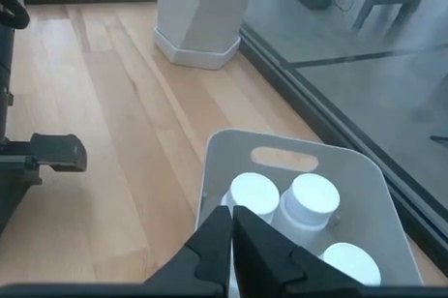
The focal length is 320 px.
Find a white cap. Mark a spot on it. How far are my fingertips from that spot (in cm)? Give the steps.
Where the fingertips would meet: at (230, 227), depth ≈ 10.9 cm
White cap: at (343, 255), depth ≈ 20.1 cm
Ahead = object depth - fingertip depth = 20.1 - 10.9 = 9.2 cm
Right of the fingertips ≈ 8.2 cm
Down from the fingertips ≈ 3.4 cm
Distance = √(ahead² + right² + down²) = √(9.2² + 8.2² + 3.4²) = 12.8 cm
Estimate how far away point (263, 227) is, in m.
0.087
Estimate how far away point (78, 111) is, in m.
0.360
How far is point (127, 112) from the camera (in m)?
0.371
